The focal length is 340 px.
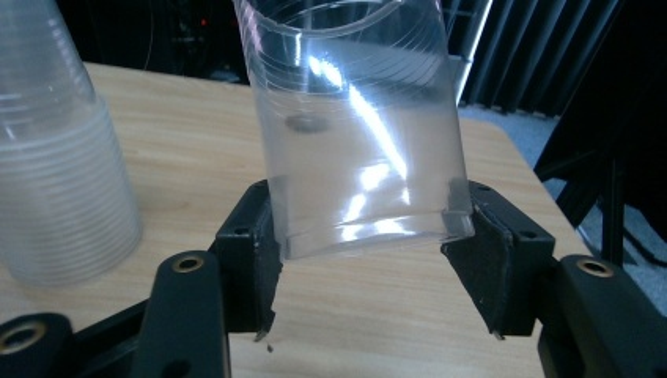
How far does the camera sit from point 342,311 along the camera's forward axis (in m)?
0.201

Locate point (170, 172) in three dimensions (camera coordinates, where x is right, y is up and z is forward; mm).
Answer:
(-137, 14, 289)

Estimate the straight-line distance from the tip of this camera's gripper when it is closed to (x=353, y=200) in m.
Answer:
0.038

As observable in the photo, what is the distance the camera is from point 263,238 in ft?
0.248

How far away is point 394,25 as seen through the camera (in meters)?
0.074

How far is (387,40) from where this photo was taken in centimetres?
7.4

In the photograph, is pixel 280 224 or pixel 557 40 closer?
pixel 280 224

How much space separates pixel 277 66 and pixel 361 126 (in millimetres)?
23

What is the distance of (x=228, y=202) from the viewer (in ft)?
0.875

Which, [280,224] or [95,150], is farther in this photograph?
[95,150]

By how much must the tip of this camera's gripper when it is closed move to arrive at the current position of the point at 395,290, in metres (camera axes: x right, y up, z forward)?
(0.031, -0.058, 0.105)

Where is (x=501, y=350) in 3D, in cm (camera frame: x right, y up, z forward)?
(9.5, -9.2, 19.2)

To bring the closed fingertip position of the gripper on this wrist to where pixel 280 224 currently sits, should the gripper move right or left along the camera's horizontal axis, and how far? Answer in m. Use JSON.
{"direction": "left", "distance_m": 0.021}

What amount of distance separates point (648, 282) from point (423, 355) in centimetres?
131.0

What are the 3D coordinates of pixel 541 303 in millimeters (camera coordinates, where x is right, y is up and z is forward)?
(45, -24, 72)

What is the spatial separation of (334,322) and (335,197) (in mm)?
141

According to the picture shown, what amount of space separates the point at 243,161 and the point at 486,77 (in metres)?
2.086

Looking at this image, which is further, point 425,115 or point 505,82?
point 505,82

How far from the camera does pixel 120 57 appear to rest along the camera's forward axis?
1368 millimetres

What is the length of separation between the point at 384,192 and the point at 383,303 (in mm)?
152

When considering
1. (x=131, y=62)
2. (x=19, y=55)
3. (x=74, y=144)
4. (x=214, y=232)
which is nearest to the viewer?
(x=19, y=55)

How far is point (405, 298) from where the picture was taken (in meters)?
0.214

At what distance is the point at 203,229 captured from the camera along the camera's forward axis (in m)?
0.240

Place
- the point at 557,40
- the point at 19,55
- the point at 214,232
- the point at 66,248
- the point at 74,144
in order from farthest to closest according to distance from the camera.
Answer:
the point at 557,40 → the point at 214,232 → the point at 66,248 → the point at 74,144 → the point at 19,55

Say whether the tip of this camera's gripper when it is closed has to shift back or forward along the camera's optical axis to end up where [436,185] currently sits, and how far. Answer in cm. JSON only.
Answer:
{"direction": "back", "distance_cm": 3.5}

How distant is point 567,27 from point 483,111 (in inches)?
22.78

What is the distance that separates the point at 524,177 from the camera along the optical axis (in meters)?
0.351
